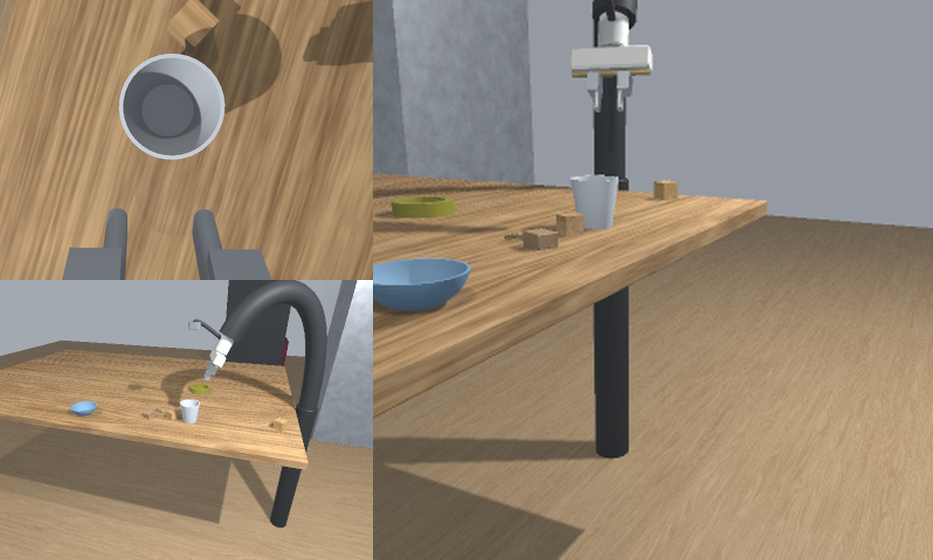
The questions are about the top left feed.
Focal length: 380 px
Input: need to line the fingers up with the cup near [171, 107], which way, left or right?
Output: Right.
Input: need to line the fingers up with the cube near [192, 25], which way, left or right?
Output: Right.
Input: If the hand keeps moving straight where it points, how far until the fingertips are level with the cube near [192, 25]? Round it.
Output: ~0.19 metres.
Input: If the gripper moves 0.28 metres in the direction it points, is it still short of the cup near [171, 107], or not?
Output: No.
